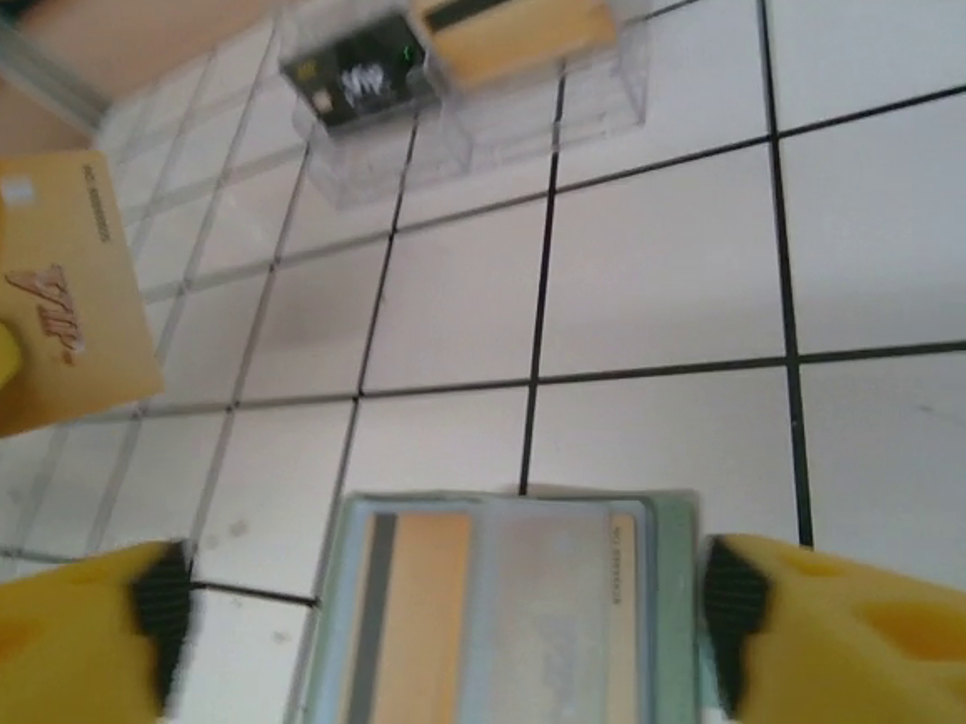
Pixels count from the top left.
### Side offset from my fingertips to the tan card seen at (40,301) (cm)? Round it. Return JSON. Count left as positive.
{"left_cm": 13}

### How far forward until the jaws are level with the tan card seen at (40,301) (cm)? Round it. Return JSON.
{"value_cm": 12}

